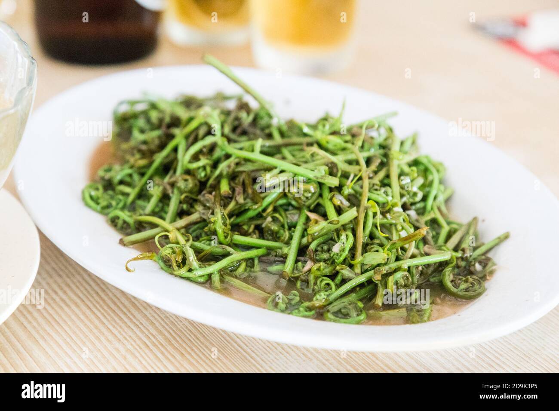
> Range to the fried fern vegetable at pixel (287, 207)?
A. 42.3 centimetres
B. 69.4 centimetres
A. 42.3 centimetres
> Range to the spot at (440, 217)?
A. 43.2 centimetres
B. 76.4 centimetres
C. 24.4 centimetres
A. 43.2 centimetres
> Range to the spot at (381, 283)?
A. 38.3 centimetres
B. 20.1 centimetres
A. 38.3 centimetres
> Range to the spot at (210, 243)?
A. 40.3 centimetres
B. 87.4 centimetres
A. 40.3 centimetres
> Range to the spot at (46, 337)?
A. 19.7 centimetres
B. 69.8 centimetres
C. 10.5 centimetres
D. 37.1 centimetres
D. 37.1 centimetres
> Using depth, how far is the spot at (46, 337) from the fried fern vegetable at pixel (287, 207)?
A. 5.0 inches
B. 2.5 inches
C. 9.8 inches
A. 5.0 inches
